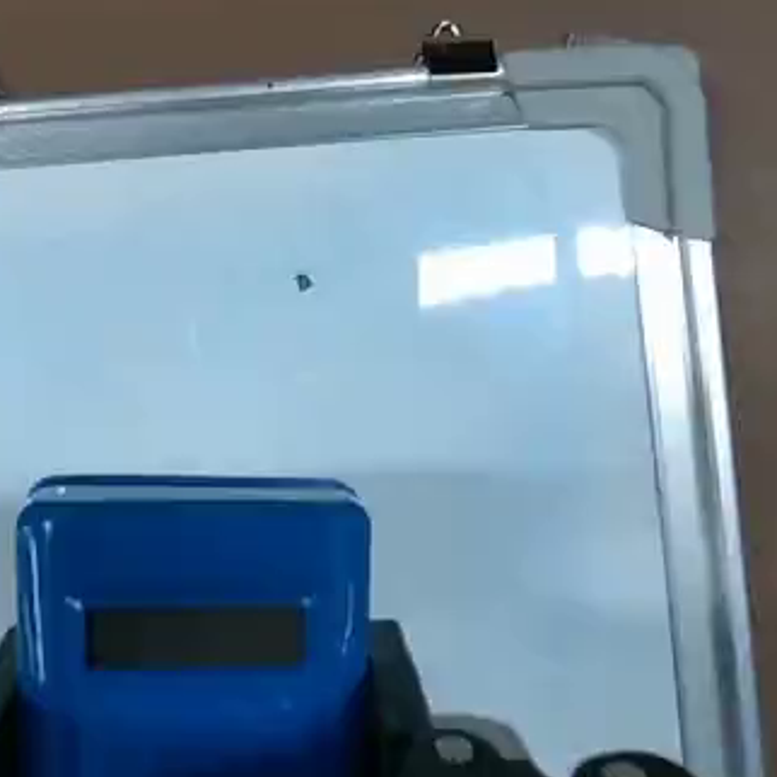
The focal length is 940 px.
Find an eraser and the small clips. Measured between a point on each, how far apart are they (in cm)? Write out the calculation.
Eraser: pixel (191, 672), depth ≈ 12.9 cm
Small clips: pixel (452, 49), depth ≈ 21.6 cm
Difference in the image plane ≈ 12.5 cm
Depth difference = 21.6 - 12.9 = 8.7 cm
Total distance = √(difference in the image plane² + depth difference²) = √(12.5² + 8.7²) = 15.2 cm
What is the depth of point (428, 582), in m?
0.213
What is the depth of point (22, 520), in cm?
13.1
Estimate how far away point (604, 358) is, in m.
0.214
